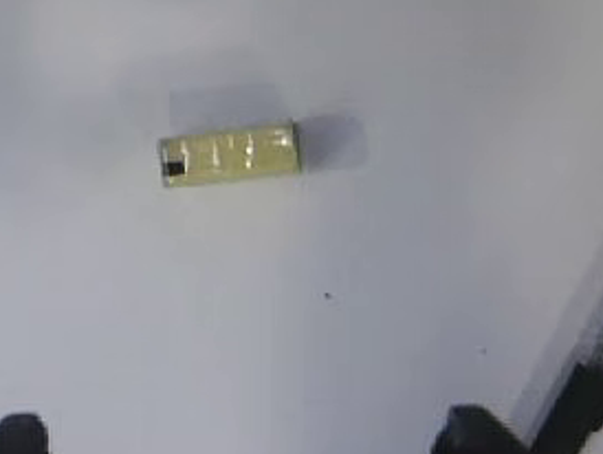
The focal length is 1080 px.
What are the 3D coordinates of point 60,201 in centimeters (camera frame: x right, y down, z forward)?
(-6.1, -0.6, 27.2)

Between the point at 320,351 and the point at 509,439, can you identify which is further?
the point at 320,351

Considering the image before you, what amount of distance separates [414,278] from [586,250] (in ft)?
0.136

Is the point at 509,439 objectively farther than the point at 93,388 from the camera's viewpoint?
No

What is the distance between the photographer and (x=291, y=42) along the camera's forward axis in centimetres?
26.5

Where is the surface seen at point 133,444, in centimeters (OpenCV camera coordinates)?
(-4.3, 5.6, 27.6)

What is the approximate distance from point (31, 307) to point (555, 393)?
0.436 feet

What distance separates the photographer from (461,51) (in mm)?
262

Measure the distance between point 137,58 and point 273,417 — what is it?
9.7 cm

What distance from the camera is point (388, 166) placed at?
266 millimetres

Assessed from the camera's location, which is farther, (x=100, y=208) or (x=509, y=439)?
(x=100, y=208)

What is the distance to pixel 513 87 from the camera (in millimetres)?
262

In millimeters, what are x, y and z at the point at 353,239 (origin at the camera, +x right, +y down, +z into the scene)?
(13, 3, 268)

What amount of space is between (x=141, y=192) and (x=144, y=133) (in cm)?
1.5

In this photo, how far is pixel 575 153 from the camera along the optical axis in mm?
263

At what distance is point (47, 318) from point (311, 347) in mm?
68

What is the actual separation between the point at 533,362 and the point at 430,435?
31 mm

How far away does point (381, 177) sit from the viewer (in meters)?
0.266

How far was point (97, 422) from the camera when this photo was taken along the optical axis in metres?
0.277

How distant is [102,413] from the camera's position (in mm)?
276

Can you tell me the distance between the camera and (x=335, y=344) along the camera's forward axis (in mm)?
270
